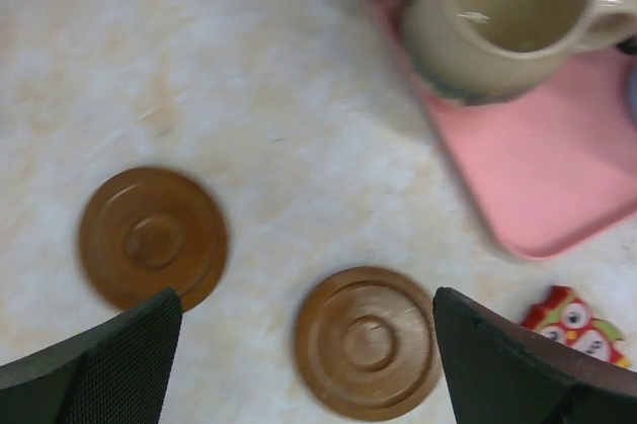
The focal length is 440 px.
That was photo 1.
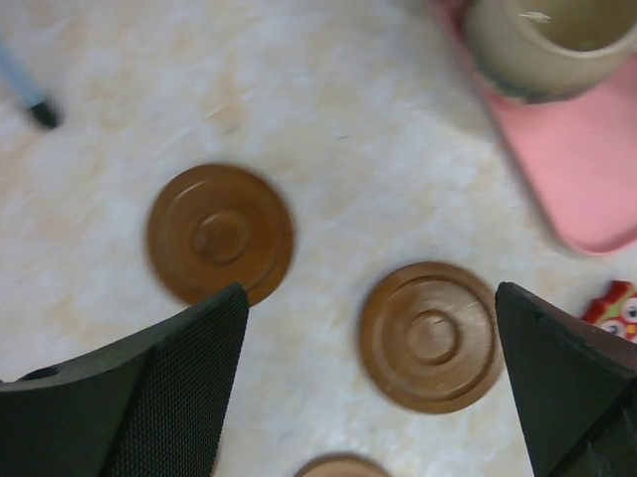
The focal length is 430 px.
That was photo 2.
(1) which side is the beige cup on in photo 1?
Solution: right
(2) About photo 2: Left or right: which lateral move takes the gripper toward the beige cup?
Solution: right
